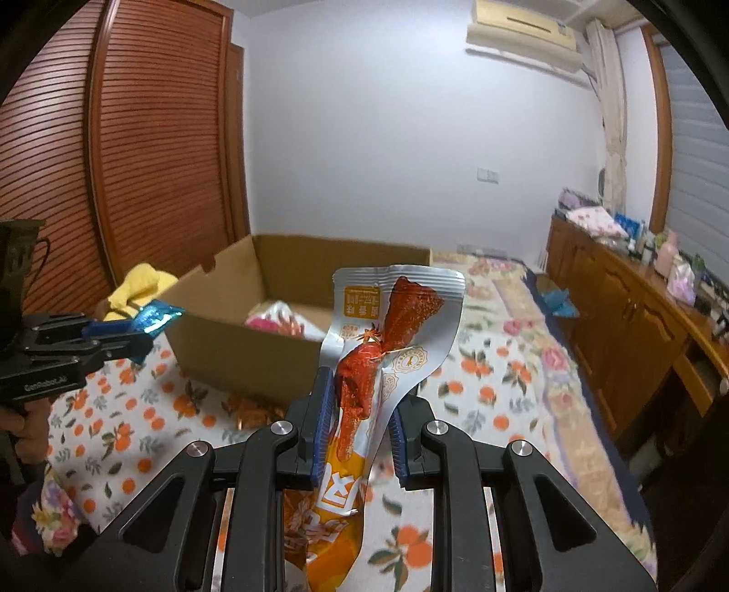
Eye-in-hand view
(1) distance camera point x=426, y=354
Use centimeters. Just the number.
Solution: 10.5
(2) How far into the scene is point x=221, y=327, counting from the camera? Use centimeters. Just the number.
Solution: 24.2
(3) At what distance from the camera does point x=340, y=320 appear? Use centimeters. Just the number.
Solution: 12.6
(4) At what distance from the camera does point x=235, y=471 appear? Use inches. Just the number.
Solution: 2.5
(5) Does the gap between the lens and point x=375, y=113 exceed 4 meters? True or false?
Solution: false
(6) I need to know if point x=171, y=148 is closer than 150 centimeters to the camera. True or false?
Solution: true
